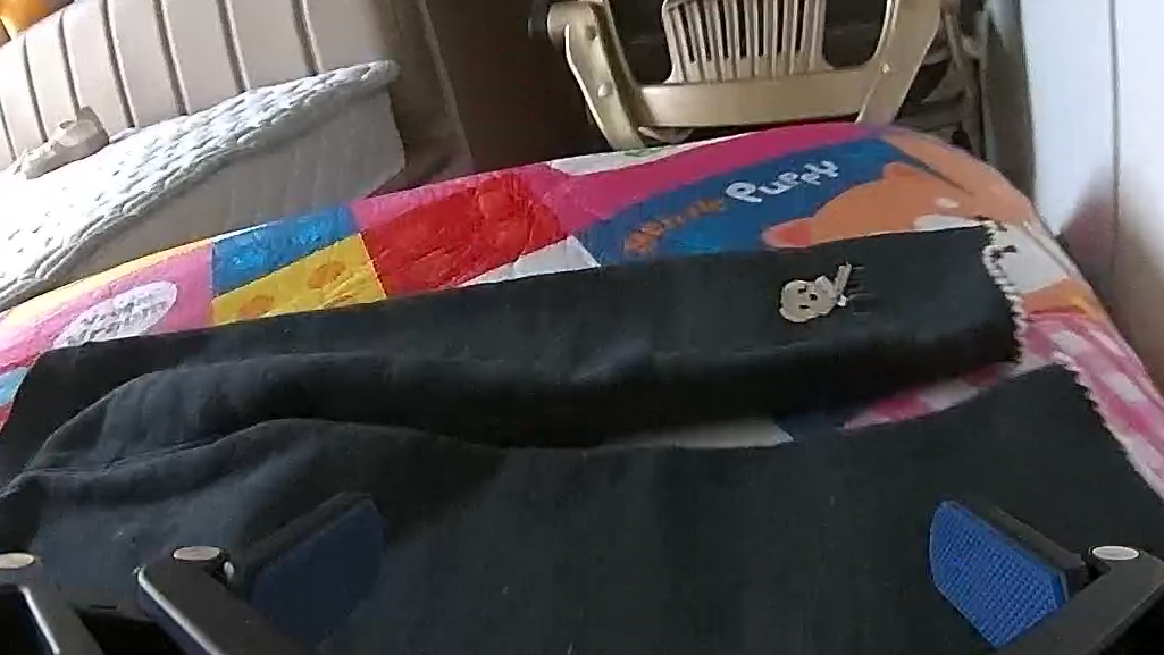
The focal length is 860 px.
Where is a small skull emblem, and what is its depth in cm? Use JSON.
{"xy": [815, 297], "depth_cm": 31.0}
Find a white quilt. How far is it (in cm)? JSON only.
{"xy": [109, 200], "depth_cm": 89.4}
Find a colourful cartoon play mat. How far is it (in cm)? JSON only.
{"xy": [462, 234], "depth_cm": 43.3}
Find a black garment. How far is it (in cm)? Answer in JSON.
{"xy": [532, 438], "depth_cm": 26.8}
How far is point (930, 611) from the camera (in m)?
0.174
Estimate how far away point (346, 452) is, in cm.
25.5
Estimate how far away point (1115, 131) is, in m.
0.488
